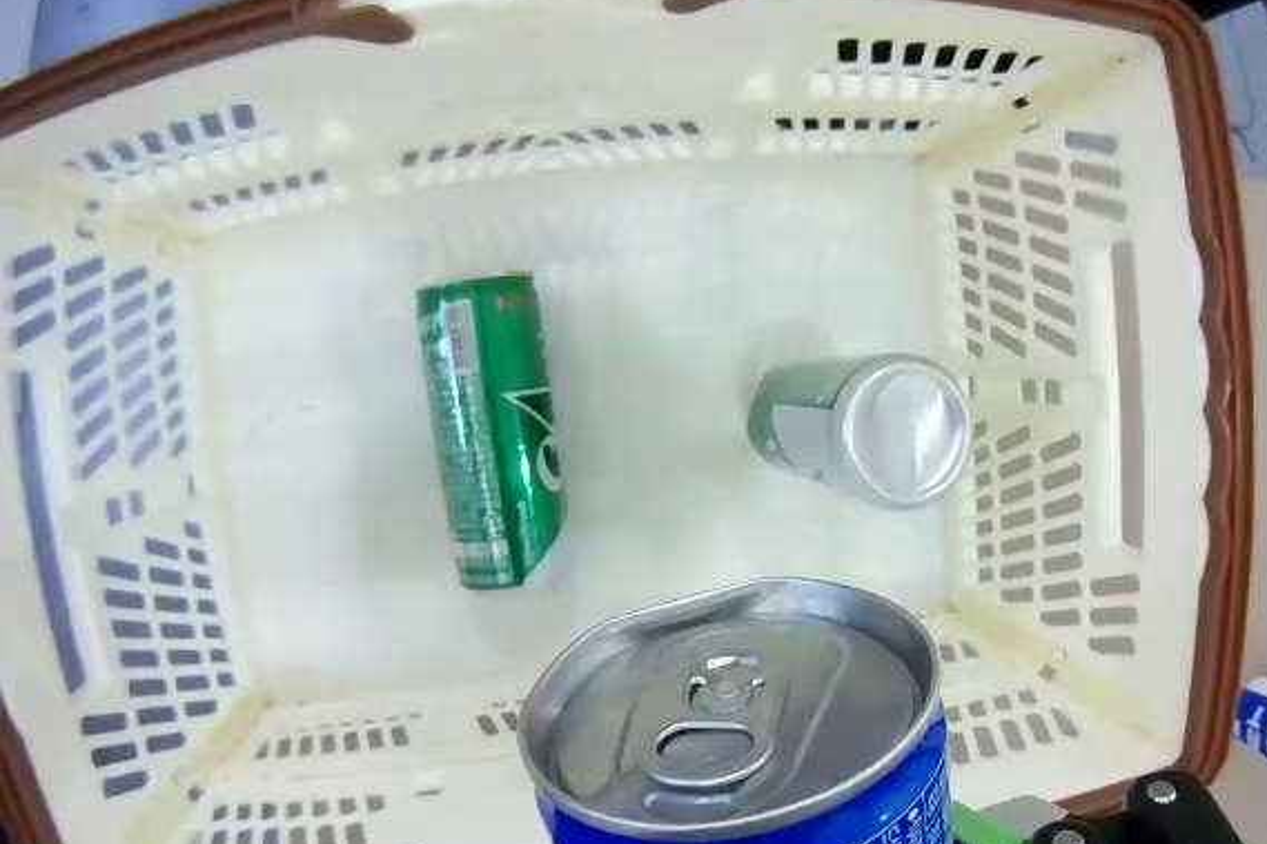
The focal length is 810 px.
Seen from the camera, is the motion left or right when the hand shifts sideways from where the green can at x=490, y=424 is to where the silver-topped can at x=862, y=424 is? Right
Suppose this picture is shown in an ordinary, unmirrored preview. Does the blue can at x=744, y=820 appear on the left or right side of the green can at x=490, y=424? Right
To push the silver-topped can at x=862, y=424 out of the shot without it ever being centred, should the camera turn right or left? Left
